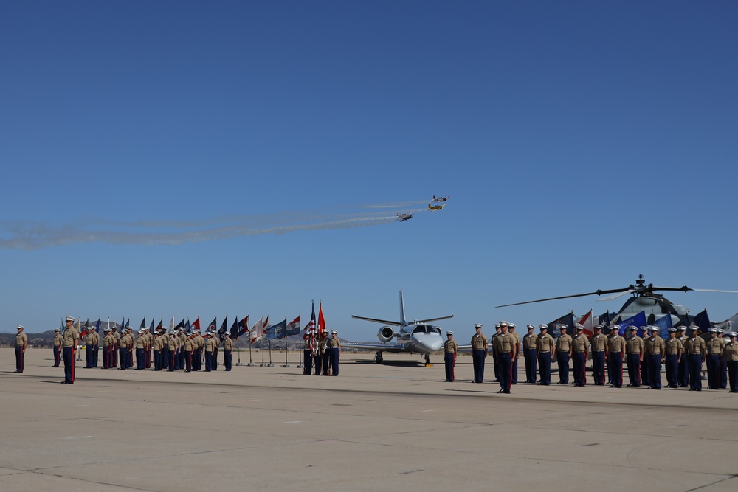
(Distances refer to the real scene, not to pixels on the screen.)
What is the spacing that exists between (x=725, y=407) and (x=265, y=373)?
1549 cm

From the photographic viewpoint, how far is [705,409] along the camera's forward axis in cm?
1280

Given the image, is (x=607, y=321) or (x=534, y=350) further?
(x=607, y=321)

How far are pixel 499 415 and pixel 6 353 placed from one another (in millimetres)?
47183

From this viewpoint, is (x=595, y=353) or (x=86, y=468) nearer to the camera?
(x=86, y=468)

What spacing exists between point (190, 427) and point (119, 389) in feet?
25.6

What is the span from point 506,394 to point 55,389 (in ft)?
32.5

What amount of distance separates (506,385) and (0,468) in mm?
11934

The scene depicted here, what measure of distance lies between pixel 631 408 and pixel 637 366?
25.6 feet

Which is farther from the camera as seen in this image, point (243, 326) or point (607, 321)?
point (243, 326)

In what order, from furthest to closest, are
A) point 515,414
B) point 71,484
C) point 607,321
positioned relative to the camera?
point 607,321
point 515,414
point 71,484

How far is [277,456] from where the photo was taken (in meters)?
7.05

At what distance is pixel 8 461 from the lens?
6531 mm

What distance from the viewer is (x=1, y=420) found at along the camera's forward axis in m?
9.82

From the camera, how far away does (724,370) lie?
19047mm

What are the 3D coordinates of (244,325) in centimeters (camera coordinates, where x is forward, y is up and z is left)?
(3525, -375, 585)

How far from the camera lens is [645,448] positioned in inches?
305

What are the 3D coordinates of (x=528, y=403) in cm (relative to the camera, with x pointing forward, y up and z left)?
(1352, -285, -287)

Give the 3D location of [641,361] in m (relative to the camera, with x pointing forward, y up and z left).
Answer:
(20.94, -3.22, -7.62)

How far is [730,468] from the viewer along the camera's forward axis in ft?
21.3

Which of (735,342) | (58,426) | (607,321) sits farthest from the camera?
(607,321)

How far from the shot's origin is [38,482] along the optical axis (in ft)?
18.4

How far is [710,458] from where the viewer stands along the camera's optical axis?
7.07 metres
